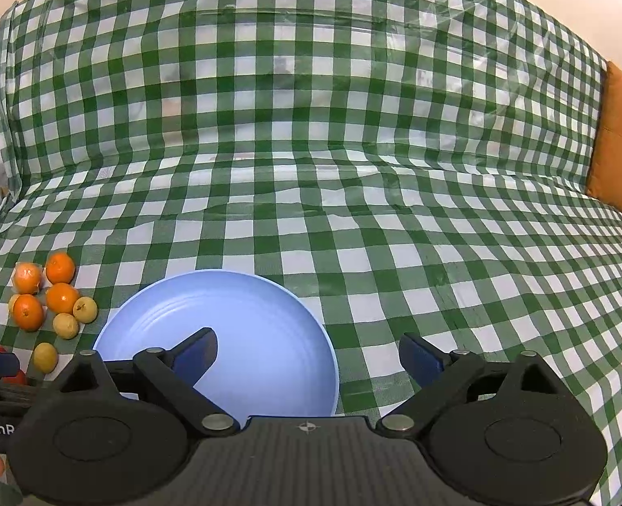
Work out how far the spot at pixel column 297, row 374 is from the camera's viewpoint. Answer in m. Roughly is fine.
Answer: Approximately 0.23 m
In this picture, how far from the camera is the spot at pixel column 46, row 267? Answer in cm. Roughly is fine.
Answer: Approximately 25 cm
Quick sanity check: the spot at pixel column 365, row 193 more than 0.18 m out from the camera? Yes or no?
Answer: Yes
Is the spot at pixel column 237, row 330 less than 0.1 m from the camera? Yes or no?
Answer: No
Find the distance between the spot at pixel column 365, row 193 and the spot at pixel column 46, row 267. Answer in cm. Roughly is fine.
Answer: Approximately 43 cm
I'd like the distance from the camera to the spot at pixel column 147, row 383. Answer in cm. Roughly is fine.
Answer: Approximately 7 cm
